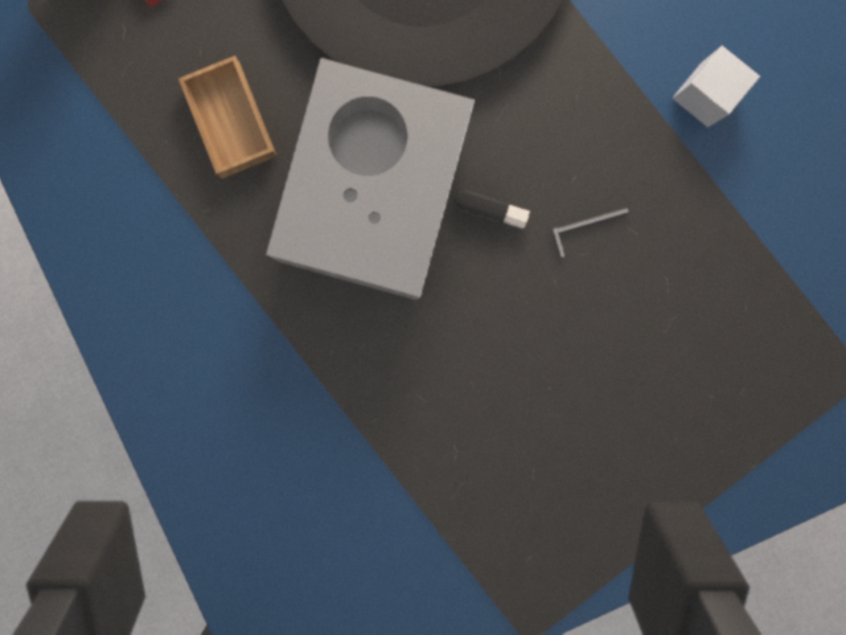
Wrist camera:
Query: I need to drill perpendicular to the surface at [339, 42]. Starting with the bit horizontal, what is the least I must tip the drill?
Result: About 76 degrees.
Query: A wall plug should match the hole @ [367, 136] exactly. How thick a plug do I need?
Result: About 0.051 metres.
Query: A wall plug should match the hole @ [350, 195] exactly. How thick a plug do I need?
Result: About 0.009 metres.
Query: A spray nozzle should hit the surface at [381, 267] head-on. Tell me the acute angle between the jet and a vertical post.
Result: About 0 degrees.
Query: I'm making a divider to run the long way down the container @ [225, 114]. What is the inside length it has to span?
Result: About 0.066 metres.
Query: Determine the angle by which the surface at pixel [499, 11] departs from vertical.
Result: About 71 degrees.
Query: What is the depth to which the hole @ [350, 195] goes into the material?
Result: About 0.006 metres.
